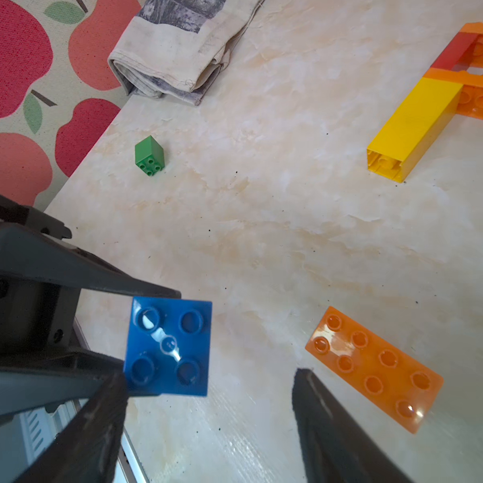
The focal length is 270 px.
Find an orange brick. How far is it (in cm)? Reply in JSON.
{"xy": [373, 368], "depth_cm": 15.7}
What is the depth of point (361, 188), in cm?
25.8
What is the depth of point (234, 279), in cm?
28.6
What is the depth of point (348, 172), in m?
0.271
